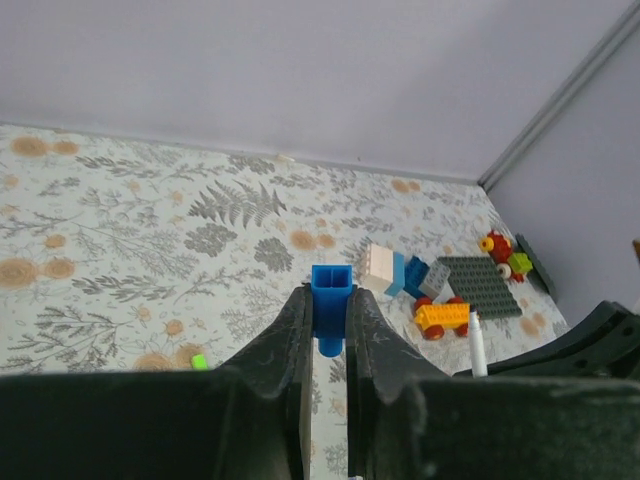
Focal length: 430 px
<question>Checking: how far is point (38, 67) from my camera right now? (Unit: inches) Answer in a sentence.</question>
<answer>The distance between the lens and point (38, 67) is 22.1 inches.</answer>
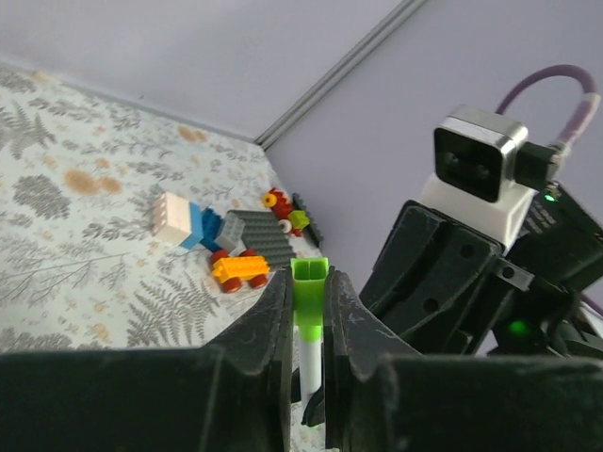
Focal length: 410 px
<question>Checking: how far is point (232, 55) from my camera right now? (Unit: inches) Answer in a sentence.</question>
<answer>The distance between the lens and point (232, 55) is 29.6 inches.</answer>
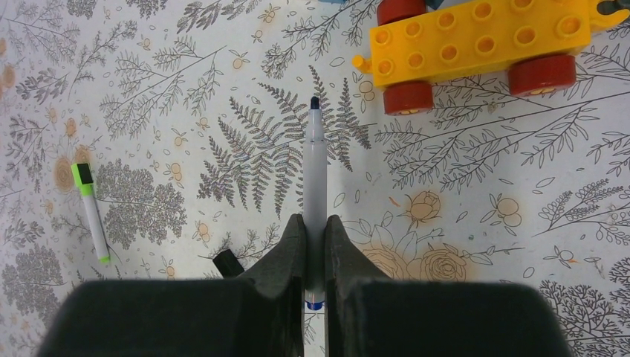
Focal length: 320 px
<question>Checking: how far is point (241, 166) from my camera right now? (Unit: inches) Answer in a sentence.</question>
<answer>The distance between the lens and point (241, 166) is 10.0 inches.</answer>
